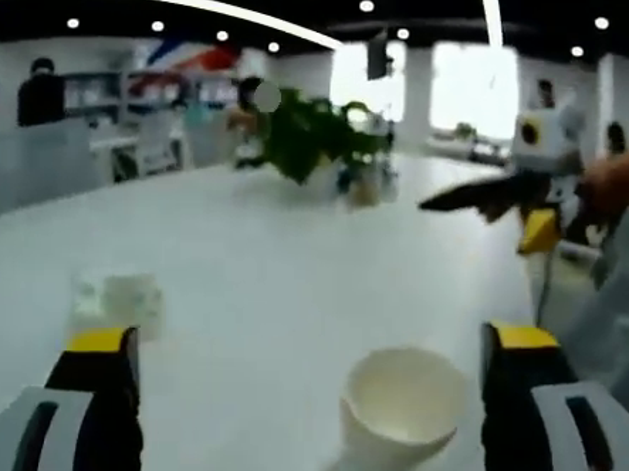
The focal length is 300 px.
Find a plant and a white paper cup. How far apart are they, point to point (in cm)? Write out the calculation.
Plant: at (307, 134), depth ≈ 71.8 cm
White paper cup: at (405, 393), depth ≈ 13.2 cm
Difference across the image ≈ 26.6 cm
Depth difference = 71.8 − 13.2 = 58.6 cm
Straight-line distance = √(difference across the image² + depth difference²) = √(26.6² + 58.6²) = 64.4 cm
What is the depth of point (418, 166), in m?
1.488
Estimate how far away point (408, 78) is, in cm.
517.4
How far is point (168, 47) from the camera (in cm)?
480.7
